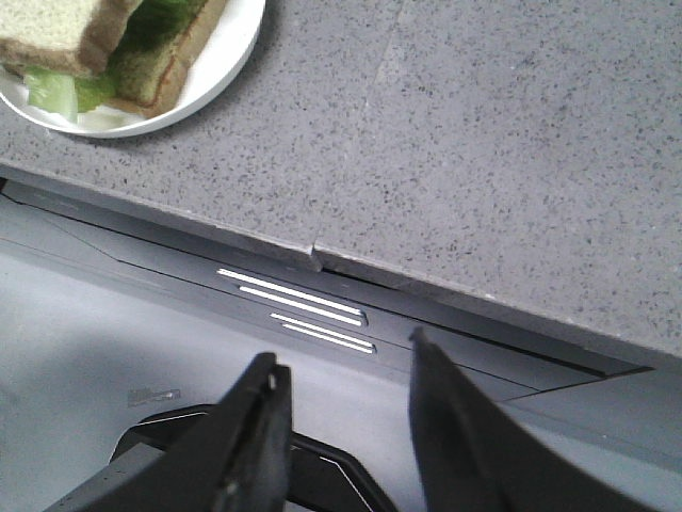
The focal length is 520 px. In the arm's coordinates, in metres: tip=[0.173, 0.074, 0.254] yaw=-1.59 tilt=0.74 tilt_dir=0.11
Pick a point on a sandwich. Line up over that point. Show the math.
Sandwich: pixel (83, 53)
Going straight down, the gripper lands at: (388, 420)
Error right in the picture ~ -0.133 m
Error up in the picture ~ 0.166 m
Picture right, in the arm's axes = (cos(yaw), sin(yaw)) = (cos(-1.59), sin(-1.59)) = (-0.019, -1.000)
Picture up, in the arm's axes = (-sin(yaw), cos(yaw)) = (1.000, -0.019)
Move = error right * picture right + error up * picture up = -0.133 * (-0.019, -1.000) + 0.166 * (1.000, -0.019) = (0.169, 0.130) m
Goal = tip + move = (0.173, 0.074) + (0.169, 0.130) = (0.342, 0.204) m
Length of the move = sqrt(0.169**2 + 0.130**2) = 0.213 m
Lined up to begin with (within 0.02 m)? 0.213 >= 0.02, so no
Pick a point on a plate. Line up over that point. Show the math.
Plate: pixel (228, 48)
Going straight down, the gripper lands at: (388, 420)
Error right in the picture ~ -0.086 m
Error up in the picture ~ 0.217 m
Picture right, in the arm's axes = (cos(yaw), sin(yaw)) = (cos(-1.59), sin(-1.59)) = (-0.019, -1.000)
Picture up, in the arm's axes = (-sin(yaw), cos(yaw)) = (1.000, -0.019)
Move = error right * picture right + error up * picture up = -0.086 * (-0.019, -1.000) + 0.217 * (1.000, -0.019) = (0.219, 0.082) m
Goal = tip + move = (0.173, 0.074) + (0.219, 0.082) = (0.392, 0.156) m
Length of the move = sqrt(0.219**2 + 0.082**2) = 0.234 m
Lined up to begin with (within 0.02 m)? 0.234 >= 0.02, so no
